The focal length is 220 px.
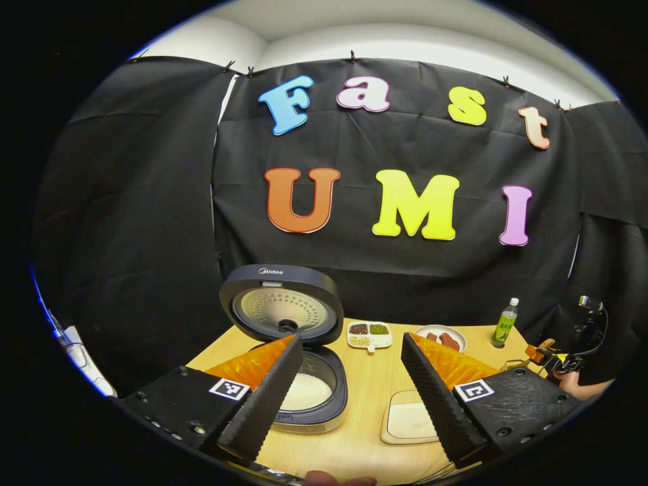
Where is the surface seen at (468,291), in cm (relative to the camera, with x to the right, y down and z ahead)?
(62.2, 24.2, 76.3)

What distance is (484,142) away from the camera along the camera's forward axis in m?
0.613

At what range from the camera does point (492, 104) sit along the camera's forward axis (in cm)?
52.8

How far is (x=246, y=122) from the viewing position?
821 millimetres

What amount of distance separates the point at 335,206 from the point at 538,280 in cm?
105.8

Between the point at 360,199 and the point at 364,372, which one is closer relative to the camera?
the point at 364,372

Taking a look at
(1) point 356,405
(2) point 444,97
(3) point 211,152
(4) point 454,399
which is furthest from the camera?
(3) point 211,152

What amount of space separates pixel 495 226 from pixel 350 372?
0.814 meters

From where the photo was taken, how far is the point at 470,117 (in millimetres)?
597

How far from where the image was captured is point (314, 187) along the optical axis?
83.6 centimetres

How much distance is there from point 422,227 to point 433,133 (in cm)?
44.4

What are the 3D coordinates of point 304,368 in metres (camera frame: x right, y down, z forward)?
(-0.061, 0.333, 0.428)

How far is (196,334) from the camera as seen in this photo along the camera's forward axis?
81.4 cm

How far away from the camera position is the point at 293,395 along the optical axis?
0.358 metres

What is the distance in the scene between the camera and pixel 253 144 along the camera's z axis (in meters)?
0.843

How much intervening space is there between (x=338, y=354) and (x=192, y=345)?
745mm

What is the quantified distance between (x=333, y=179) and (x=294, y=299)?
2.013 ft

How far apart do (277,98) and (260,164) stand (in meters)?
0.377

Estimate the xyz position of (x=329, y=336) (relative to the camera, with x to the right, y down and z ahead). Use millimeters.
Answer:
(5, 214, 400)

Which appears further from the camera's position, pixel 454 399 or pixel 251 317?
pixel 251 317

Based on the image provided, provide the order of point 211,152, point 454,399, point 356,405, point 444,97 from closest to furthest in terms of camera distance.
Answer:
point 454,399 < point 356,405 < point 444,97 < point 211,152

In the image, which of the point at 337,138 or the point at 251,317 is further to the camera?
the point at 337,138

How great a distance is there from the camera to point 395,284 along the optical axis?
831 millimetres
